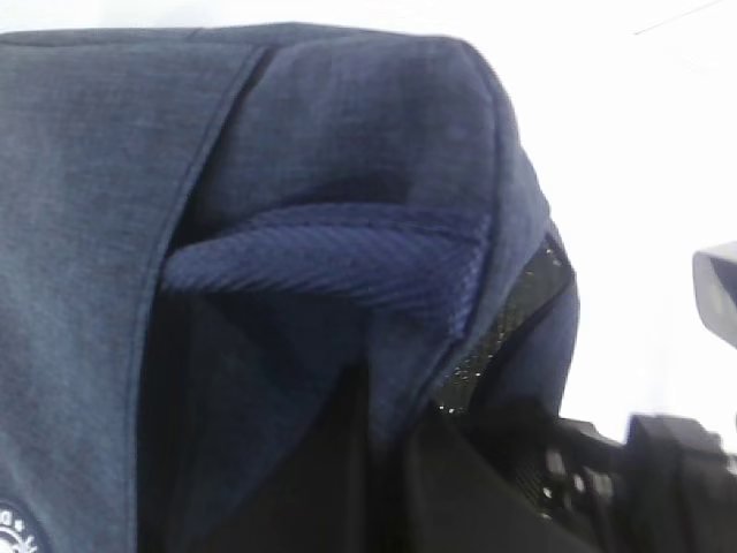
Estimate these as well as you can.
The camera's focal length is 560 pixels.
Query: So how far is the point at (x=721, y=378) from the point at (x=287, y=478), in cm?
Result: 62.8
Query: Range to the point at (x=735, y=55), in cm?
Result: 56.0
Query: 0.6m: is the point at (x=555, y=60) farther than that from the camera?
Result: Nope
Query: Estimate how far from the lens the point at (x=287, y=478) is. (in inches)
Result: 3.0
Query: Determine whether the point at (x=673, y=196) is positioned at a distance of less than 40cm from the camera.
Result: Nope
